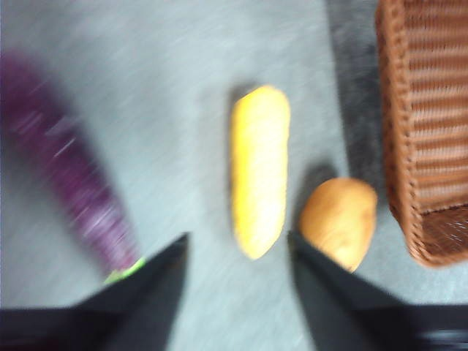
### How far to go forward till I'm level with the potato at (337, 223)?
Around 5.3 inches to go.

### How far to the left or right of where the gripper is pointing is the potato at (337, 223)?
From here, 3.3 inches to the right.

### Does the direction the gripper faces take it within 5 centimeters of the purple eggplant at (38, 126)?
Nope.

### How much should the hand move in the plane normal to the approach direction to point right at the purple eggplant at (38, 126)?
It's 4.5 inches to the left and 1.3 inches up in the gripper's frame.

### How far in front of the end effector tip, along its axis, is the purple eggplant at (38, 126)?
2.8 inches ahead.

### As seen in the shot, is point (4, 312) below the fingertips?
Yep.

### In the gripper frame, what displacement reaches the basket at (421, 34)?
The hand-frame displacement from the fingertips to the basket at (421, 34) is 8.5 inches to the right, 3.6 inches up and 12.3 inches forward.

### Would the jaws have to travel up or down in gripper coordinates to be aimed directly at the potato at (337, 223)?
For pointing at the potato at (337, 223), the required vertical shift in the gripper's frame is down.

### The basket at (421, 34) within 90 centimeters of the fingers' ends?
Yep.

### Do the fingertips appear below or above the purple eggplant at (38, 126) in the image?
The fingertips appear below the purple eggplant at (38, 126) in the image.

